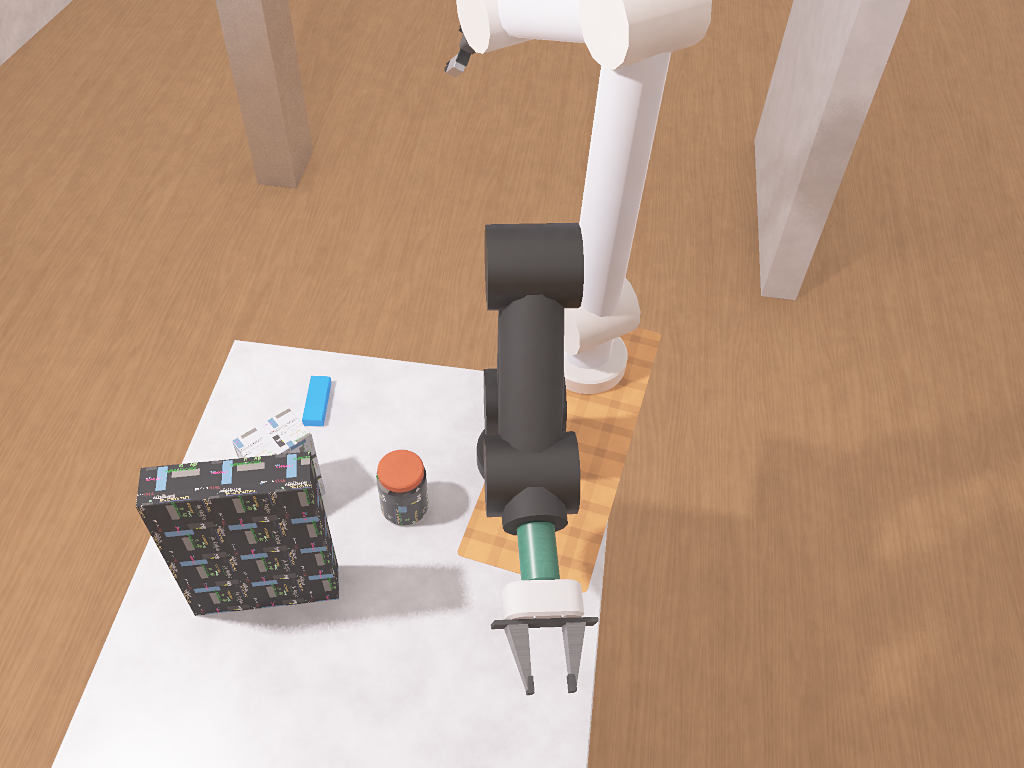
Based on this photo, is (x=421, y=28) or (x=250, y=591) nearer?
(x=250, y=591)

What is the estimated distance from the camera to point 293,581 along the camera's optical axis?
1.288 m

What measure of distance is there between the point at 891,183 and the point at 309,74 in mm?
2251

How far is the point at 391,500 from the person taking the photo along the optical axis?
1.370 meters

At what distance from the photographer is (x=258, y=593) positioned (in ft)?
4.269

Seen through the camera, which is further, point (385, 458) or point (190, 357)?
point (190, 357)

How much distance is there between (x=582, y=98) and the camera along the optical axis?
144.10 inches

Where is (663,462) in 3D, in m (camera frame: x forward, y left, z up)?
(2.601, -0.420, -0.218)

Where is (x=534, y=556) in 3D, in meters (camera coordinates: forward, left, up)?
(1.129, -0.027, -0.208)

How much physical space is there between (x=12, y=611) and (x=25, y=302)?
106.4 centimetres

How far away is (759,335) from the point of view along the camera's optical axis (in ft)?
9.543

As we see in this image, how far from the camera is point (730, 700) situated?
2.189 metres

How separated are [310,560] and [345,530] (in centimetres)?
17.1

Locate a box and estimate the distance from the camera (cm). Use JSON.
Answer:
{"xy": [241, 531], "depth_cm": 117.0}

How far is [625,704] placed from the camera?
217.5 centimetres

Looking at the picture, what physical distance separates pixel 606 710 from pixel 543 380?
1279 millimetres

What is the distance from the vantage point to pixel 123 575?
2.341 meters

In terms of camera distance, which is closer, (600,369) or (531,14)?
(531,14)
